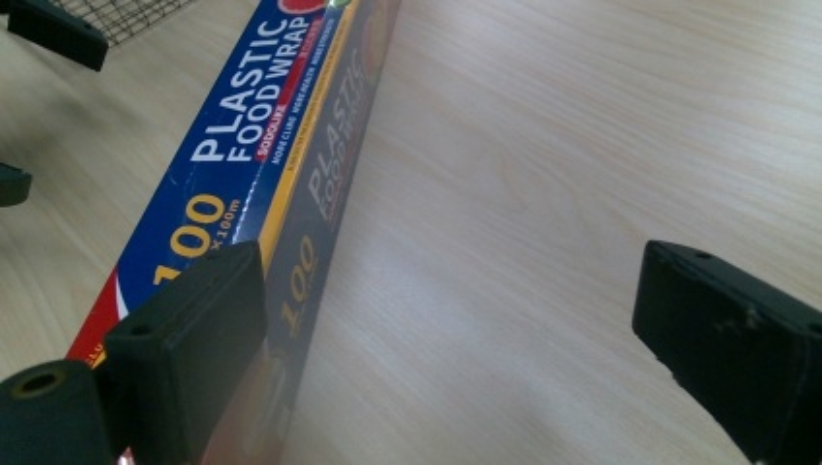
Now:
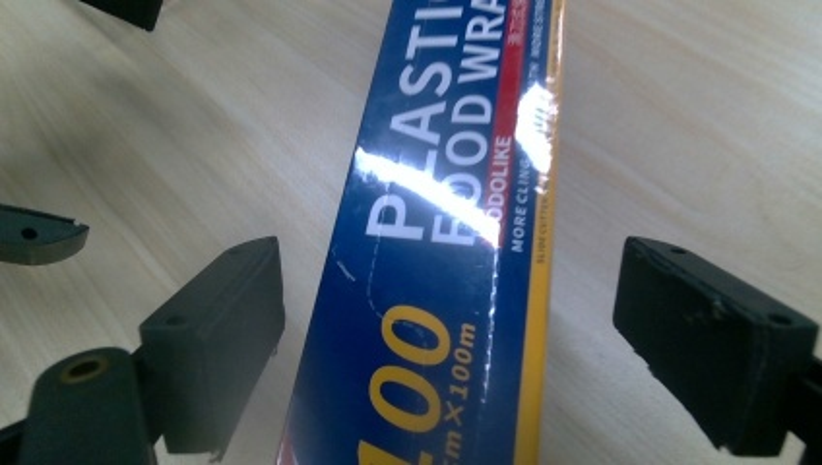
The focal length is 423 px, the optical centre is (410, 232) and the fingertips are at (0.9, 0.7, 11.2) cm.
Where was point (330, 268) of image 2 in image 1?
[164, 180]
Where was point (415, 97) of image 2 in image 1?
[238, 88]
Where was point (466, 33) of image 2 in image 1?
[276, 53]
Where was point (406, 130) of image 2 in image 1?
[228, 106]
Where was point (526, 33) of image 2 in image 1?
[311, 52]
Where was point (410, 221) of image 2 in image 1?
[217, 152]
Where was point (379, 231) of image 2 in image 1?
[198, 158]
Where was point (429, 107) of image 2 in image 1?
[245, 92]
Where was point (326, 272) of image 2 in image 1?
[161, 183]
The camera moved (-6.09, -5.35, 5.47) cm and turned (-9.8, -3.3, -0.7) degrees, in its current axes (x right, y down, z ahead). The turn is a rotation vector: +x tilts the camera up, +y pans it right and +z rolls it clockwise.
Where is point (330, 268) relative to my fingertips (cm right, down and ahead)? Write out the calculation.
Same point in image 1: (164, 180)
Lens distortion: small
Corrected for the turn = (164, 180) rotated by (9.8, 3.3, 0.7) degrees = (188, 104)
Disparity in y = 104 - 268 = -164 px
Pixels from centre = 104 - 232 = -128 px
Depth = (focal length × move down - pixels from centre × move ahead) / disparity = (423 × (-5.35) - (-128) × 5.47) / (-164) = (-2263.05 - (-700.16)) / (-164) = -1562.89 / (-164) = 9.5 cm
Right of the camera = (x - centre x) × depth / focal length = (330 - 410) × 9.5 / 423 = -1.8 cm
Down from the camera = (y - centre y) × depth / focal length = (268 - 232) × 9.5 / 423 = 0.8 cm
Offset = (right, down, depth) - fingertips = (-1.8, 0.8, 9.5) - (0.9, 0.7, 11.2) = (-2.7, 0.1, -1.7) cm
Would closing now pinch that exact spot? maybe
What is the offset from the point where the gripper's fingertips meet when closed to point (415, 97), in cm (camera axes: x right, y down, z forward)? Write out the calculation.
Same point in image 1: (238, 88)
Lens distortion: small
Corrected for the turn = (238, 88) rotated by (9.8, 3.3, 0.7) degrees = (256, 4)
Disparity in x = 256 - 415 = -159 px
Pixels from centre = 256 - 410 = -154 px
Depth = (focal length × move right - pixels from centre × move ahead) / disparity = (423 × (-6.09) - (-154) × 5.47) / (-159) = (-2576.07 - (-842.38)) / (-159) = -1733.69 / (-159) = 10.9 cm
Right of the camera = (x - centre x) × depth / focal length = (415 - 410) × 10.9 / 423 = 0.1 cm
Down from the camera = (y - centre y) × depth / focal length = (97 - 232) × 10.9 / 423 = -3.5 cm
Offset = (right, down, depth) - fingertips = (0.1, -3.5, 10.9) - (0.9, 0.7, 11.2) = (-0.8, -4.2, -0.3) cm
Would closing now pinch that exact spot? no
